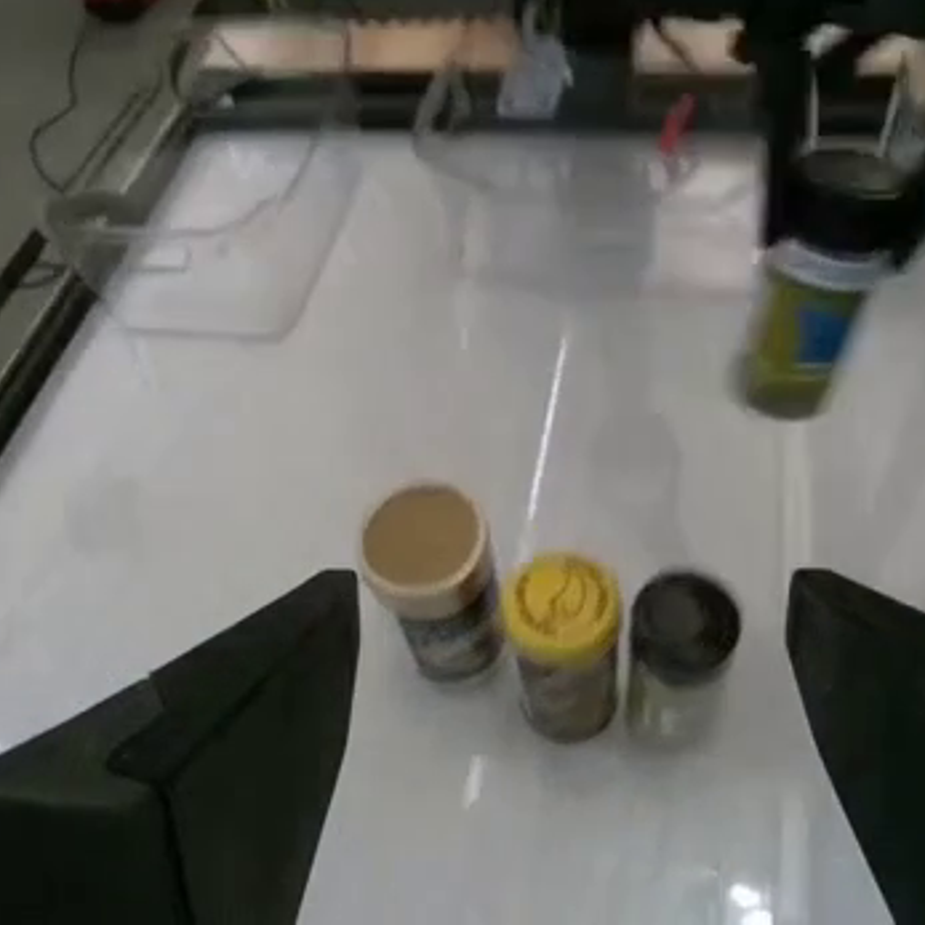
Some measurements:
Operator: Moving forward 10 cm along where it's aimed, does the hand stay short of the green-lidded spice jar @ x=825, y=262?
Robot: Yep.
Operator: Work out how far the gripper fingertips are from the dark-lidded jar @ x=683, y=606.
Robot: Roughly 25.4 cm.
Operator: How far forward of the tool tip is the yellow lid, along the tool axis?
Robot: That'd be 21.9 cm.
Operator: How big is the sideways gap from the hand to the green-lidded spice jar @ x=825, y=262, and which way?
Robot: Just about 11.0 cm to the right.
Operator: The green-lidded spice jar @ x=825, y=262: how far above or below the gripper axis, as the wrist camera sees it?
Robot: Looks like 1.3 cm up.
